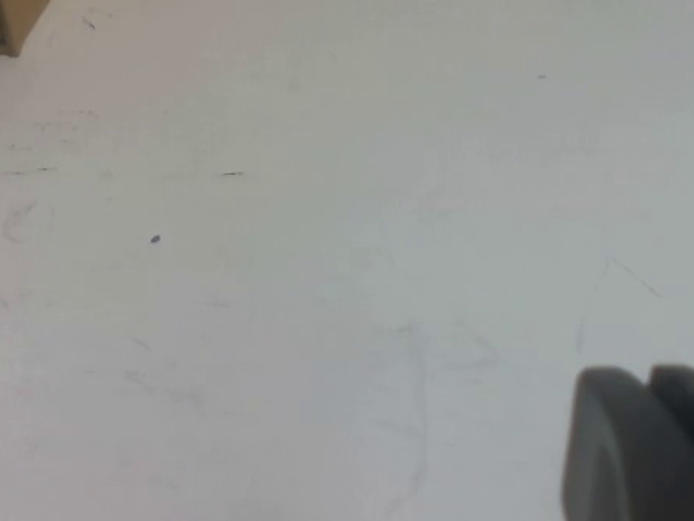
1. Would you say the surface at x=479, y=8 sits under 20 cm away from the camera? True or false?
false
